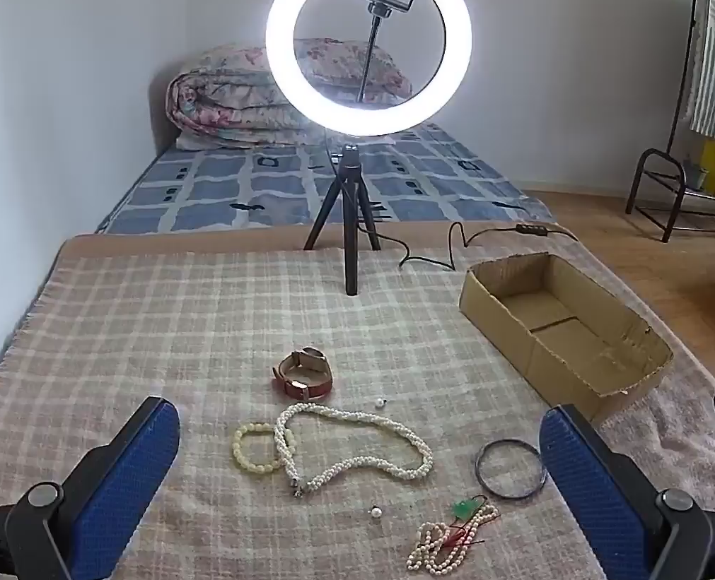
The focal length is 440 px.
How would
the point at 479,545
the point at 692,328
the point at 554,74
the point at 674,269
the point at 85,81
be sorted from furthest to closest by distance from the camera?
the point at 554,74 > the point at 674,269 > the point at 692,328 > the point at 85,81 > the point at 479,545

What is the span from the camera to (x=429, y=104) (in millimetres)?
533

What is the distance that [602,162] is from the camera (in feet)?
6.600

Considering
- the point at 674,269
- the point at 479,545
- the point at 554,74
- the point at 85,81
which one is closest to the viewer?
the point at 479,545

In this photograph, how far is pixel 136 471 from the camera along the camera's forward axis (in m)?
0.083

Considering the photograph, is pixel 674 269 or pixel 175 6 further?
pixel 674 269

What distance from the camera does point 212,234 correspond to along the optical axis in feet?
2.372

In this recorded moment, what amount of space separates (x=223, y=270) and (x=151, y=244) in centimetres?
16.1

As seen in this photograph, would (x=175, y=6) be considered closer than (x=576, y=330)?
No

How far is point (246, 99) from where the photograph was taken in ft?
3.828

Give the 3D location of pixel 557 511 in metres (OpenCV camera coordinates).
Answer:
(0.182, 0.203, 0.331)

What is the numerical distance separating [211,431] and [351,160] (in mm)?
396

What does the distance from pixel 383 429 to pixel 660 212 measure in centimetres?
234.4

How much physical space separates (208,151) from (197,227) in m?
0.549

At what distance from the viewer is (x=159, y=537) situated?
29.1 cm

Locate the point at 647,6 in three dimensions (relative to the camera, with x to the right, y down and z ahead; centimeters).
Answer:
(149.9, -144.6, 151.0)

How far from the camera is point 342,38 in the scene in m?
1.520

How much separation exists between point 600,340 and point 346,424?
14.58 inches

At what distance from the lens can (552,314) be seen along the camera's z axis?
0.577m

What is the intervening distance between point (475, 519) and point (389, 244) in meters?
0.491

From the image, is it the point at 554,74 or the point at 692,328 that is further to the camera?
the point at 554,74

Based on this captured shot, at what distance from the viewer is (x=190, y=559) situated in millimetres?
280

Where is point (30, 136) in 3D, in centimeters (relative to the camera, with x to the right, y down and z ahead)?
(-50.1, -23.2, 49.9)
